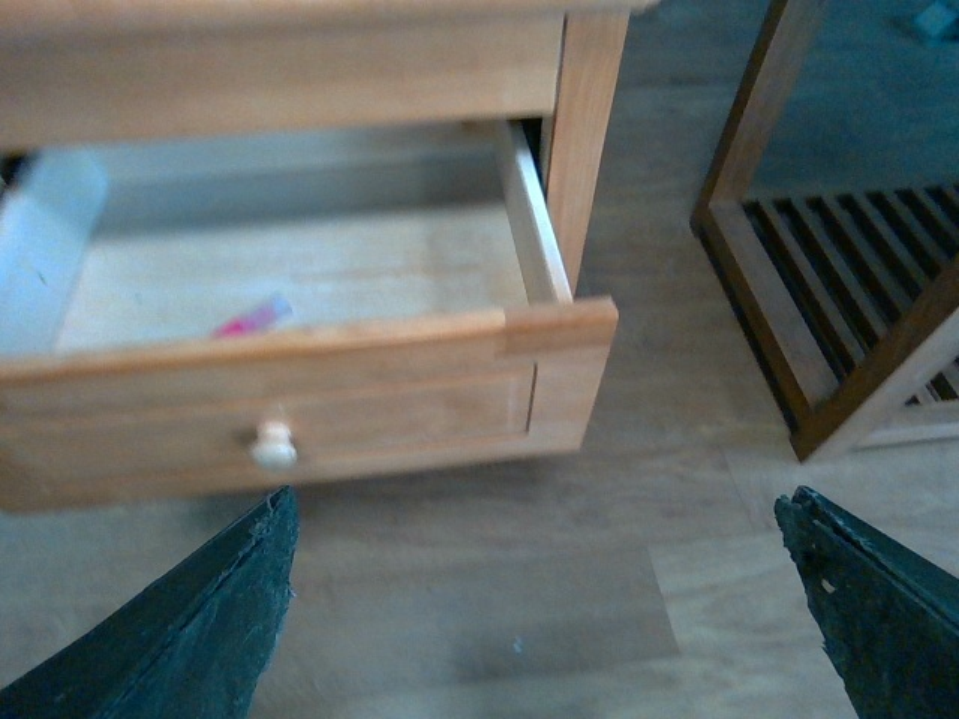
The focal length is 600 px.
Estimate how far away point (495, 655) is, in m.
0.550
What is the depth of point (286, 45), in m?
0.299
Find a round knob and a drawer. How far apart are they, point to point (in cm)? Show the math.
Round knob: pixel (274, 453), depth ~ 33.7 cm
Drawer: pixel (435, 345), depth ~ 30.0 cm
Difference across the image ~ 11.1 cm
Depth difference = 33.7 - 30.0 = 3.7 cm
Straight-line distance = sqrt(difference across the image**2 + depth difference**2) = sqrt(11.1**2 + 3.7**2) = 11.7 cm
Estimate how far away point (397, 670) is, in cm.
54.1
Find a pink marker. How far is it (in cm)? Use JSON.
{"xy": [264, 315], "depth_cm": 39.1}
